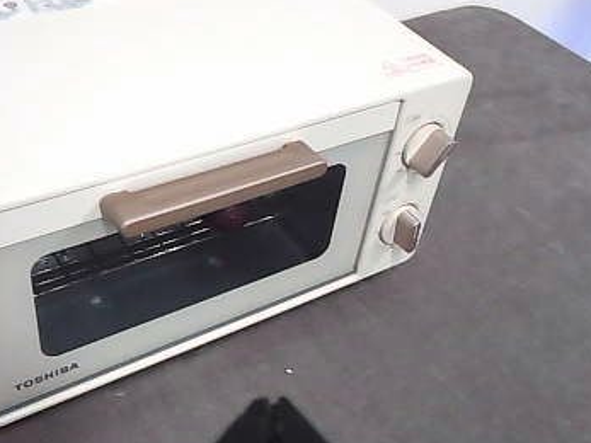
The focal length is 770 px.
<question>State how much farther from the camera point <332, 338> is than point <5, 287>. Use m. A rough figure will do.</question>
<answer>0.19 m</answer>
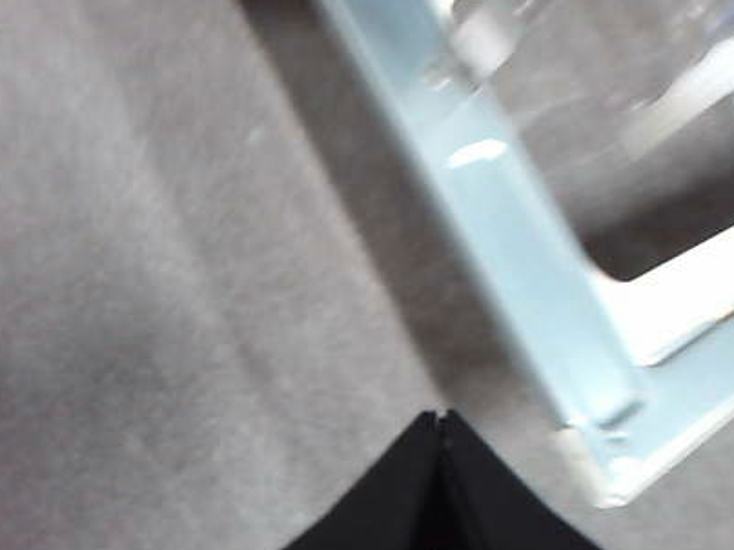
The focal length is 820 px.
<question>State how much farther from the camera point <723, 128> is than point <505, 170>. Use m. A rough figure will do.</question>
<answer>0.13 m</answer>
